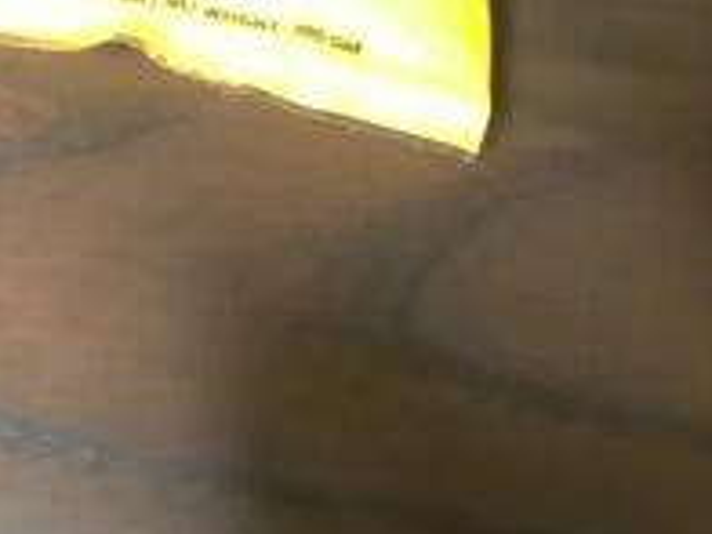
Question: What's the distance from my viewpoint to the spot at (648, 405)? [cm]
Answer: approx. 21 cm

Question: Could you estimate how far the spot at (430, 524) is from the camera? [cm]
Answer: approx. 20 cm

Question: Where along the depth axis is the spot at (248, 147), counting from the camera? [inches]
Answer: approx. 9 in

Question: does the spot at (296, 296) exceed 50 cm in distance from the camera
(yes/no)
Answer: no

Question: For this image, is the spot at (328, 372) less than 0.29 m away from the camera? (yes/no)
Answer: yes

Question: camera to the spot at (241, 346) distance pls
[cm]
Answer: approx. 21 cm

